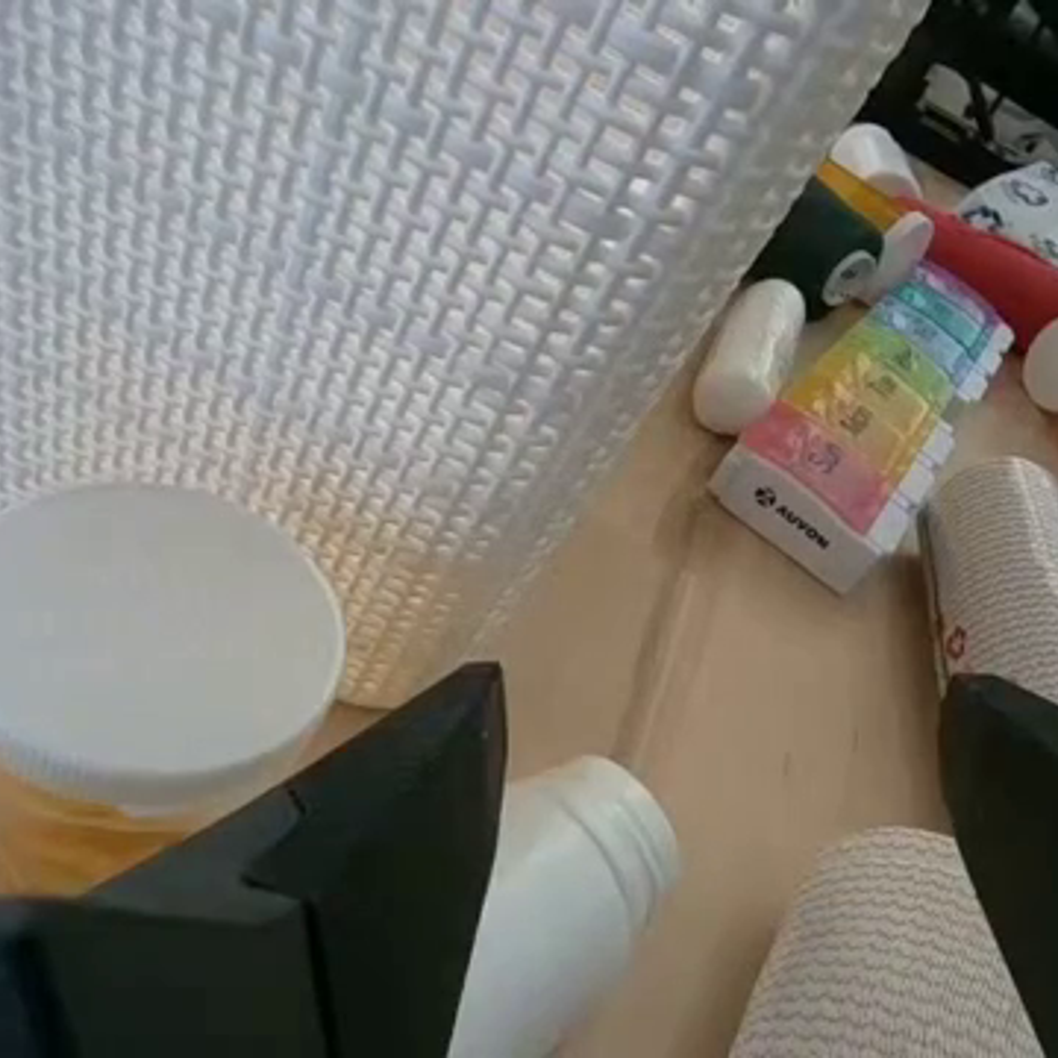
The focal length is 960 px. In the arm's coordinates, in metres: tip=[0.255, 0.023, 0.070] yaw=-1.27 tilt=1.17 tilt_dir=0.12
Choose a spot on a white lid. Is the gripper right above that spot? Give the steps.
White lid: at (136, 612)
Spot straight below the gripper: (528, 932)
Offset right in the image: about -0.066 m
Offset up in the image: about 0.009 m
Image right, in the arm's axes = (cos(yaw), sin(yaw)) = (cos(-1.27), sin(-1.27)) = (0.296, -0.955)
Image up, in the arm's axes = (-sin(yaw), cos(yaw)) = (0.955, 0.296)
Move = offset right * image right + offset up * image up = -0.066 * (0.296, -0.955) + 0.009 * (0.955, 0.296) = (-0.011, 0.066) m
Target = tip + move = (0.255, 0.023) + (-0.011, 0.066) = (0.244, 0.089) m
Distance to move = sqrt((-0.011)^2 + 0.066^2) = 0.067 m
Lined up (within 0.02 m)? 0.067 >= 0.02, so no
